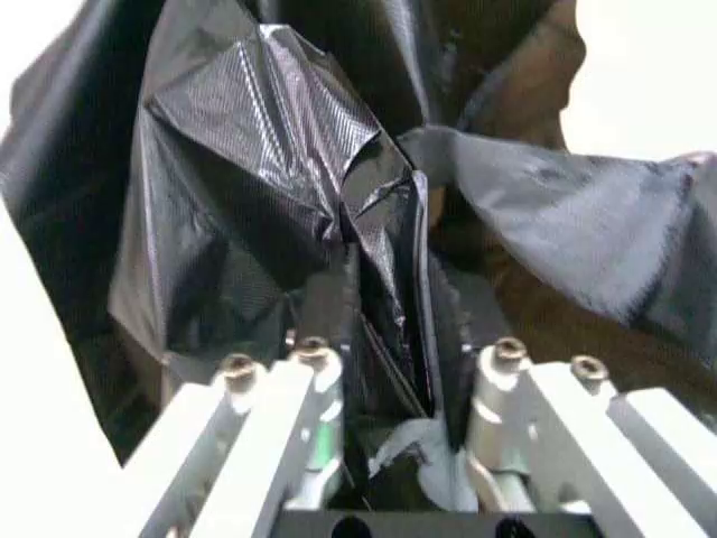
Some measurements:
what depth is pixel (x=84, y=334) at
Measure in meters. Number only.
0.216
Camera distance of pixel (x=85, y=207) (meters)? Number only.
0.200
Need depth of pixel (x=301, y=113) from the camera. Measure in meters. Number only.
0.131
